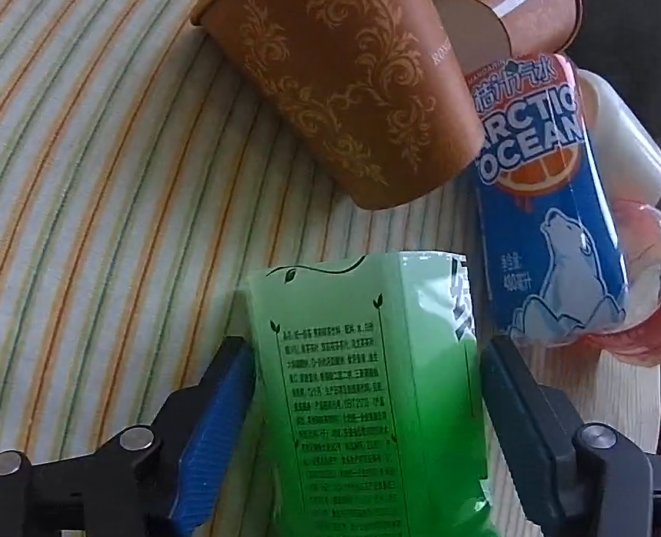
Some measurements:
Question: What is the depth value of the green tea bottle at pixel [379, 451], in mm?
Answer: 97 mm

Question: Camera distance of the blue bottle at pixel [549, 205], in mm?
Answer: 173 mm

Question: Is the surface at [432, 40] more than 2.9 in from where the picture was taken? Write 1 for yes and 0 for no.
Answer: 1

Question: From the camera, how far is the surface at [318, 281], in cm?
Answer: 10.4 cm

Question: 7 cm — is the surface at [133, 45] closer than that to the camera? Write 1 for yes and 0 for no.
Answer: 0

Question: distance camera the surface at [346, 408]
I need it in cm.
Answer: 10.0 cm

